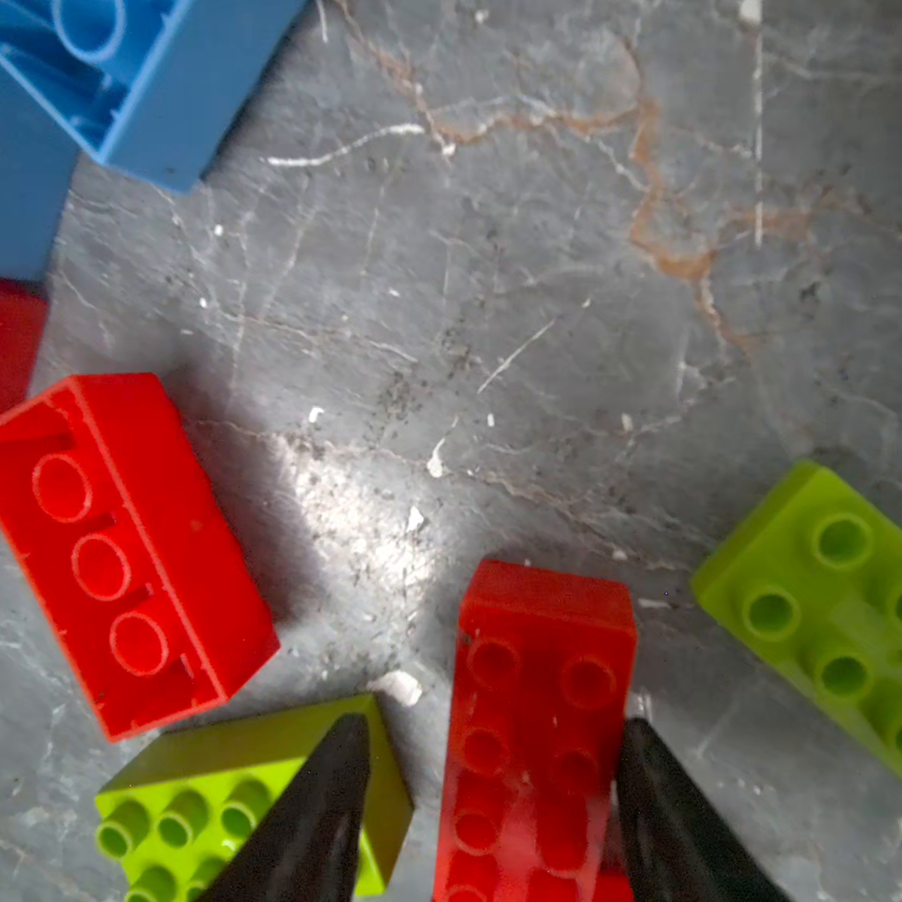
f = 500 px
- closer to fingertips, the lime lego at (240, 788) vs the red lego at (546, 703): The red lego
